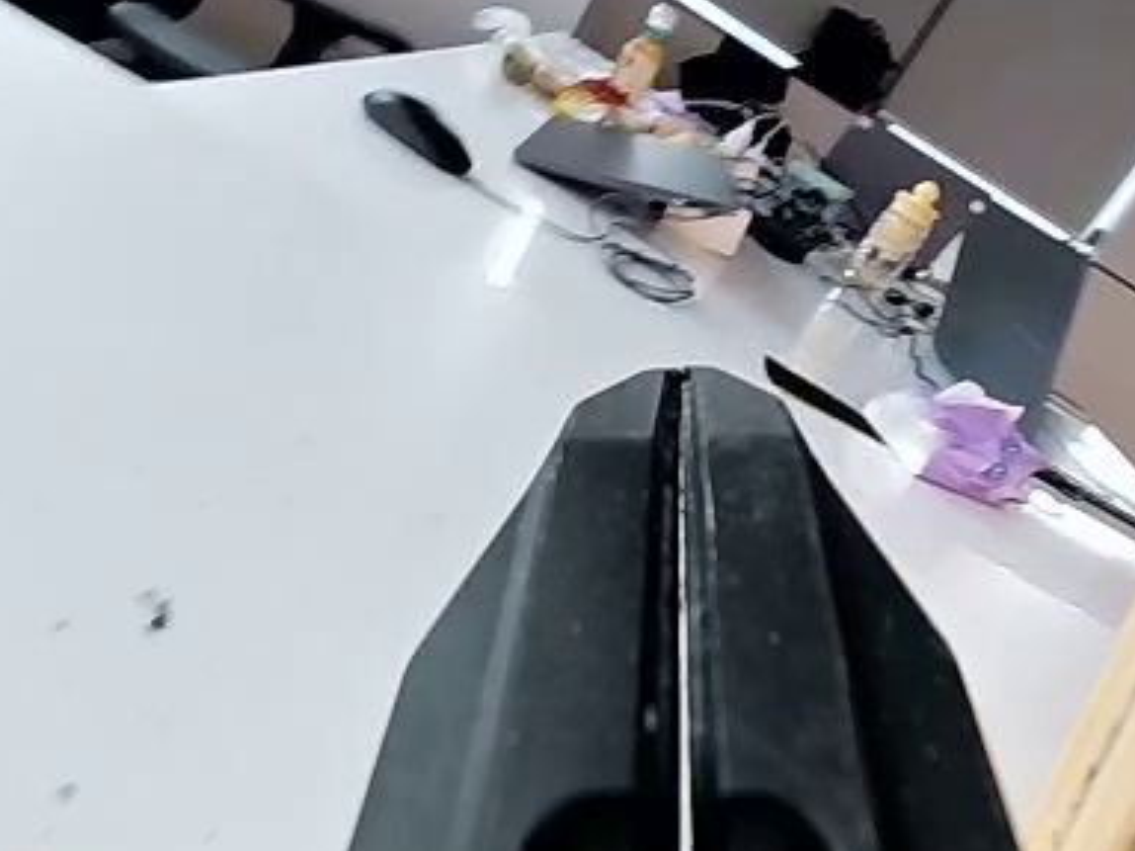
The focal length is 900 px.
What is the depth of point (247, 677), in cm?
25.5
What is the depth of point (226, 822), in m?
0.22
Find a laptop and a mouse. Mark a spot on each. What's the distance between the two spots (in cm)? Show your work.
Laptop: pixel (582, 155), depth ≈ 98.2 cm
Mouse: pixel (404, 114), depth ≈ 74.6 cm
Difference across the image ≈ 12.8 cm
Depth difference = 98.2 - 74.6 = 23.6 cm
Straight-line distance = sqrt(difference across the image^2 + depth difference^2) = sqrt(12.8^2 + 23.6^2) = 26.8 cm
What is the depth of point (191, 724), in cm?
23.5
